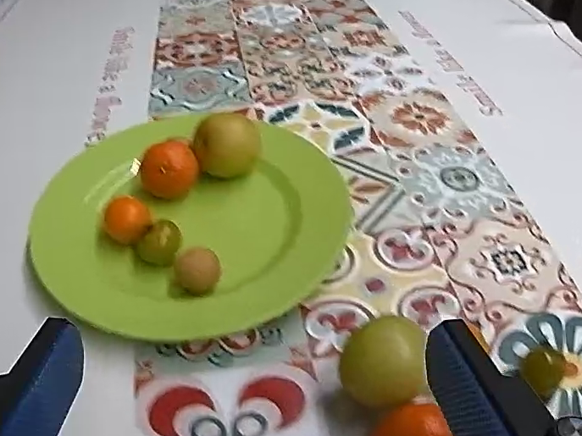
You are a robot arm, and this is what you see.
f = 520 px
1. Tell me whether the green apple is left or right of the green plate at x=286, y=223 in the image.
right
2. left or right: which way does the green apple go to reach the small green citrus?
right
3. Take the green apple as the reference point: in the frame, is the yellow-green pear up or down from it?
up
